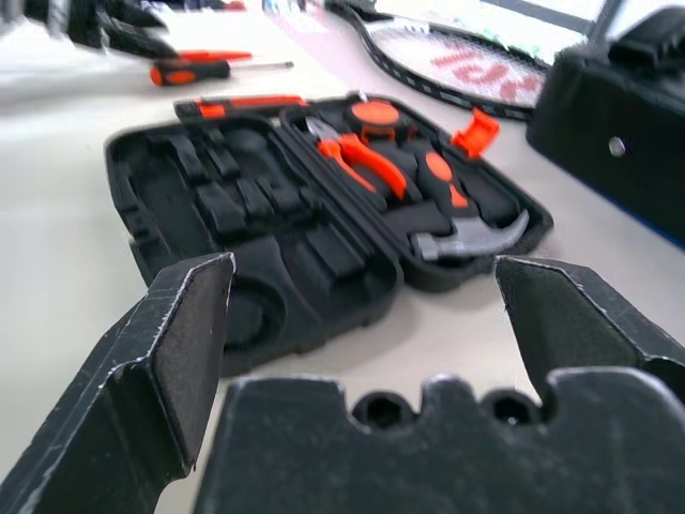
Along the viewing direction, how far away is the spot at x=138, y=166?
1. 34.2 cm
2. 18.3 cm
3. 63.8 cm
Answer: 1
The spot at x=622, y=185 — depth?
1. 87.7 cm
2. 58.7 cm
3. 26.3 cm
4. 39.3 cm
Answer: 4
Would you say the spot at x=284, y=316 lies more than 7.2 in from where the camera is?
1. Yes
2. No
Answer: 1
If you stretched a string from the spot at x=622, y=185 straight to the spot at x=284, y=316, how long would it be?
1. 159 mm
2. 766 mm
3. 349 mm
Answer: 3
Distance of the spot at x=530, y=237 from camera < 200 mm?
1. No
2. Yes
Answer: 1
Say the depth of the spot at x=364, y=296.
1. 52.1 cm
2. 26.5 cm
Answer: 2
